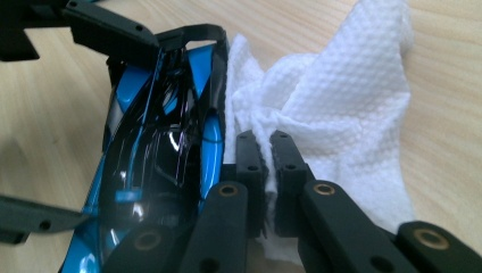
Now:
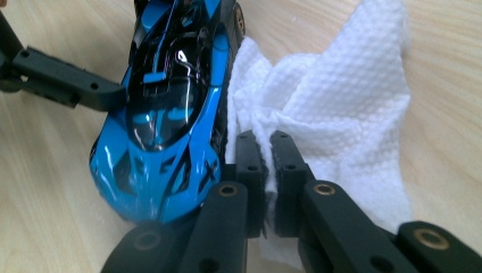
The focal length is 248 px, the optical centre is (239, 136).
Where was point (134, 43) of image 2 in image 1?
[107, 126]
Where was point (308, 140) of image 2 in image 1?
moved
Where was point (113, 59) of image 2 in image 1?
[90, 124]
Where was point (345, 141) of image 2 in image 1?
moved
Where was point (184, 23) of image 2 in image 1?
[164, 107]
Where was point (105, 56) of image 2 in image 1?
[81, 118]
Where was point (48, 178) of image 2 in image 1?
out of view
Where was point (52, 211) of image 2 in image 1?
out of view
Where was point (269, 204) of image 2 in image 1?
on the gripper
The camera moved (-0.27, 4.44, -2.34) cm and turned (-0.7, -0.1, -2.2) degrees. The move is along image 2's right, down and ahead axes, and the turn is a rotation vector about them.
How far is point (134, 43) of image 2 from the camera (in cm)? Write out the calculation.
Match in image 1: (107, 126)
Lens distortion: small
Corrected for the turn = (107, 126) rotated by (0.7, 0.1, 2.2) degrees = (108, 118)
Shift in y = 118 - 43 = 75 px
Pixels from centre = 118 - 136 = -18 px
Depth = (focal length * move down - pixels from centre * move ahead) / shift = (248 * 4.44 - (-18) * (-2.34)) / 75 = (1101.12 - 42.12) / 75 = 1059 / 75 = 14.1 cm
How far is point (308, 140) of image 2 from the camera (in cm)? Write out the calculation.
Match in image 1: it moved, so can't triangulate
Depth: about 9.4 cm
